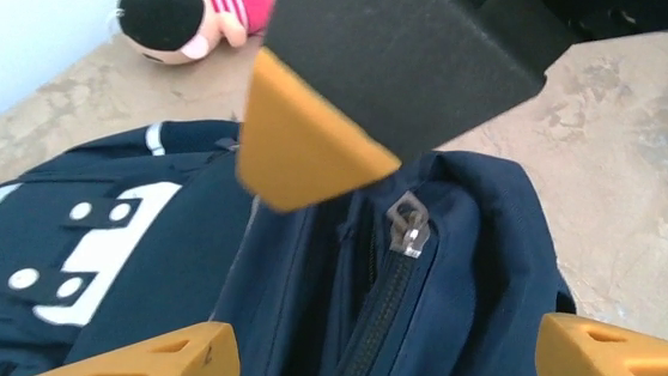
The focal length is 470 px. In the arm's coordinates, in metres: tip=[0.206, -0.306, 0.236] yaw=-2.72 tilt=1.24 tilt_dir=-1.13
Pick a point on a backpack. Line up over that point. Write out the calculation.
Backpack: pixel (121, 230)
Where the gripper would land: below the image
Gap right in the image ~ -0.193 m
Gap up in the image ~ 0.152 m
Image right, in the arm's axes = (cos(yaw), sin(yaw)) = (cos(-2.72), sin(-2.72)) = (-0.912, -0.409)
Image up, in the arm's axes = (-sin(yaw), cos(yaw)) = (0.409, -0.912)
Move = gap right * image right + gap up * image up = -0.193 * (-0.912, -0.409) + 0.152 * (0.409, -0.912) = (0.238, -0.060) m
New position = tip + move = (0.206, -0.306) + (0.238, -0.060) = (0.444, -0.366) m
Distance to move = sqrt(0.238**2 + (-0.060)**2) = 0.245 m
Already lined up (within 0.02 m)? 0.245 >= 0.02, so no
